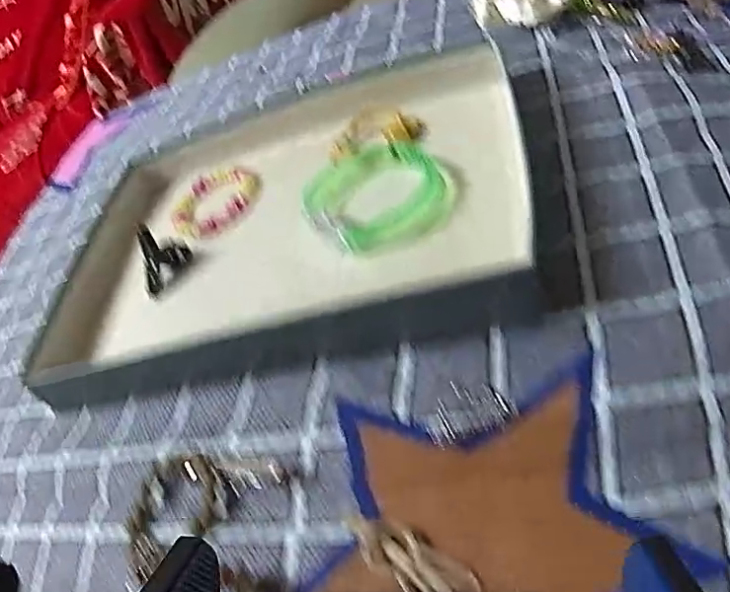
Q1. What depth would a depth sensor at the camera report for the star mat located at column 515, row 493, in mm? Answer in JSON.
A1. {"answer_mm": 195}

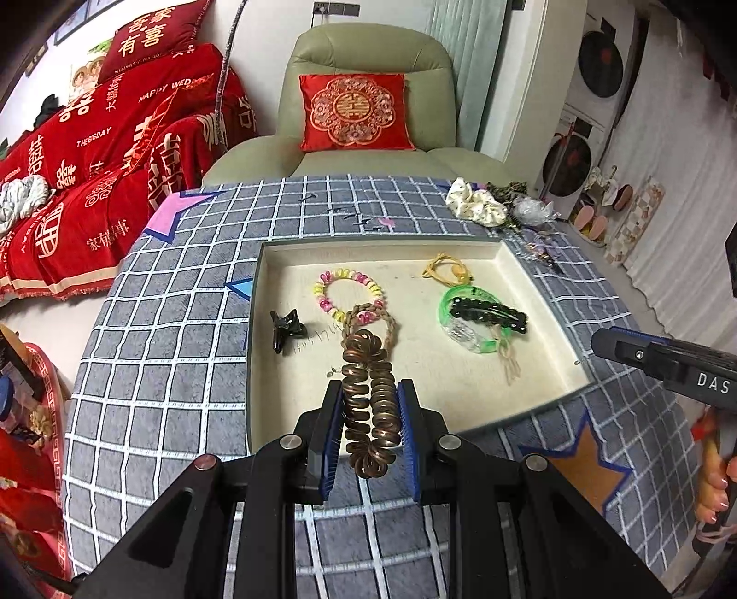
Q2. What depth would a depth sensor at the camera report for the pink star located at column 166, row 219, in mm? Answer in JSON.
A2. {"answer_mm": 347}

